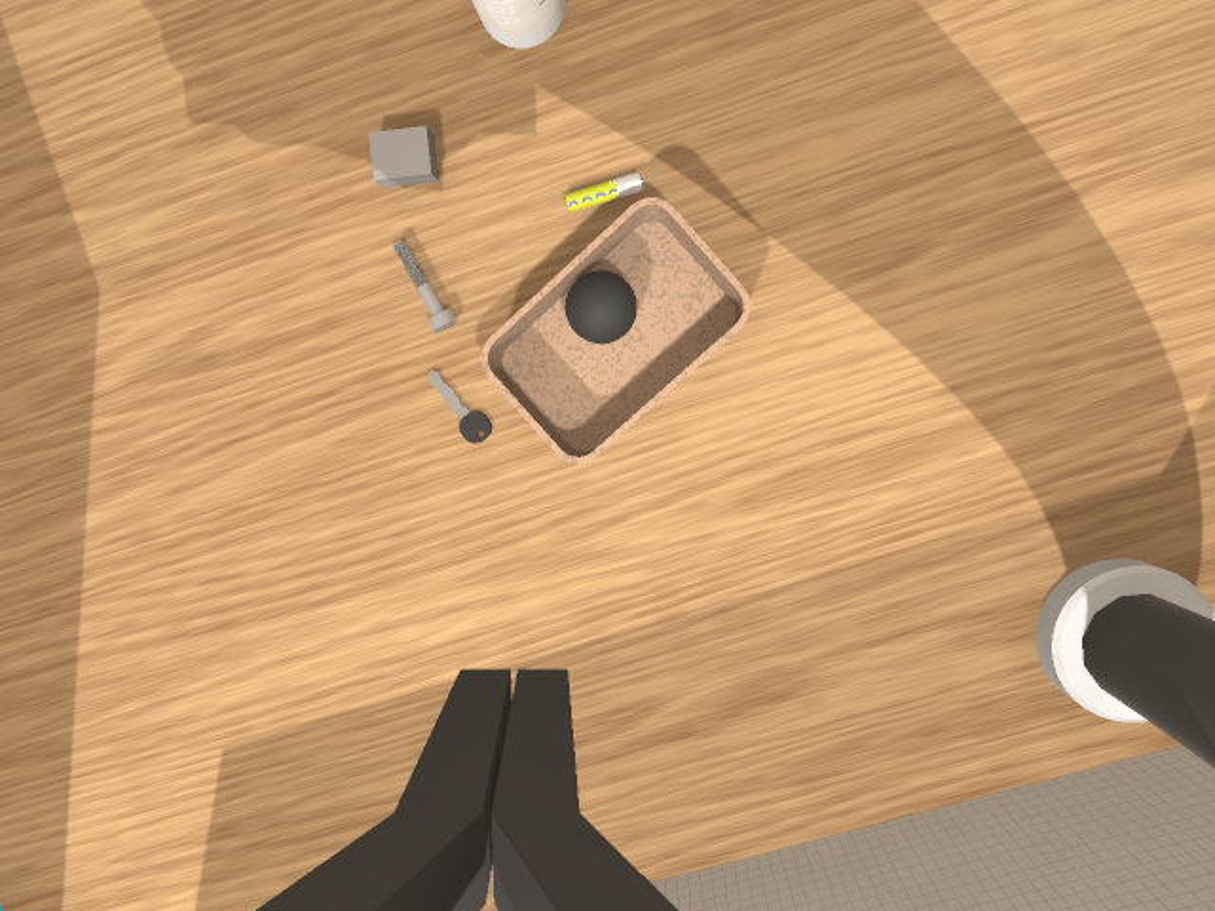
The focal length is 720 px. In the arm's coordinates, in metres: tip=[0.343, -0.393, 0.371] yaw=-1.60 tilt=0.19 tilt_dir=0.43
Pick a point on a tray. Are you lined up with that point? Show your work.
Tray: at (627, 367)
Spot straight below the gripper: (621, 463)
Gap right in the image ~ 0.002 m
Gap up in the image ~ 0.057 m
Image right, in the arm's axes = (cos(yaw), sin(yaw)) = (cos(-1.60), sin(-1.60)) = (-0.029, -1.000)
Image up, in the arm's axes = (-sin(yaw), cos(yaw)) = (1.000, -0.029)
Move = gap right * image right + gap up * image up = 0.002 * (-0.029, -1.000) + 0.057 * (1.000, -0.029) = (0.057, -0.004) m
Goal = tip + move = (0.343, -0.393) + (0.057, -0.004) = (0.400, -0.397) m
Length of the move = sqrt(0.057**2 + (-0.004)**2) = 0.057 m
Lined up (within 0.02 m)? 0.057 >= 0.02, so no
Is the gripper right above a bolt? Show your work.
Bolt: at (426, 291)
Spot straight below the gripper: (621, 463)
Gap right in the image ~ -0.114 m
Gap up in the image ~ 0.099 m
Image right, in the arm's axes = (cos(yaw), sin(yaw)) = (cos(-1.60), sin(-1.60)) = (-0.029, -1.000)
Image up, in the arm's axes = (-sin(yaw), cos(yaw)) = (1.000, -0.029)
Move = gap right * image right + gap up * image up = -0.114 * (-0.029, -1.000) + 0.099 * (1.000, -0.029) = (0.102, 0.111) m
Goal = tip + move = (0.343, -0.393) + (0.102, 0.111) = (0.445, -0.282) m
Length of the move = sqrt(0.102**2 + 0.111**2) = 0.151 m
Lined up (within 0.02 m)? 0.151 >= 0.02, so no
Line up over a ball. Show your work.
Ball: at (600, 306)
Spot straight below the gripper: (621, 463)
Gap right in the image ~ -0.011 m
Gap up in the image ~ 0.087 m
Image right, in the arm's axes = (cos(yaw), sin(yaw)) = (cos(-1.60), sin(-1.60)) = (-0.029, -1.000)
Image up, in the arm's axes = (-sin(yaw), cos(yaw)) = (1.000, -0.029)
Move = gap right * image right + gap up * image up = -0.011 * (-0.029, -1.000) + 0.087 * (1.000, -0.029) = (0.087, 0.008) m
Goal = tip + move = (0.343, -0.393) + (0.087, 0.008) = (0.430, -0.385) m
Length of the move = sqrt(0.087**2 + 0.008**2) = 0.087 m
Lined up before moving (within 0.02 m)? 0.087 >= 0.02, so no
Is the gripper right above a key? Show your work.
Key: at (467, 418)
Spot straight below the gripper: (621, 463)
Gap right in the image ~ -0.092 m
Gap up in the image ~ 0.025 m
Image right, in the arm's axes = (cos(yaw), sin(yaw)) = (cos(-1.60), sin(-1.60)) = (-0.029, -1.000)
Image up, in the arm's axes = (-sin(yaw), cos(yaw)) = (1.000, -0.029)
Move = gap right * image right + gap up * image up = -0.092 * (-0.029, -1.000) + 0.025 * (1.000, -0.029) = (0.028, 0.091) m
Goal = tip + move = (0.343, -0.393) + (0.028, 0.091) = (0.371, -0.302) m
Length of the move = sqrt(0.028**2 + 0.091**2) = 0.095 m
Lined up (within 0.02 m)? 0.095 >= 0.02, so no
